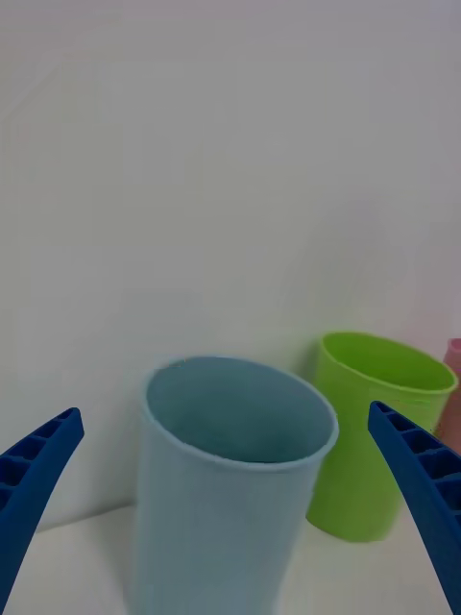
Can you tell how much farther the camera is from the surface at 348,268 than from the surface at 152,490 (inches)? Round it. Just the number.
8
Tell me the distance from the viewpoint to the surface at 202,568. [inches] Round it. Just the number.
12
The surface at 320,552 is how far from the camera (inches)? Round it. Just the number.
18
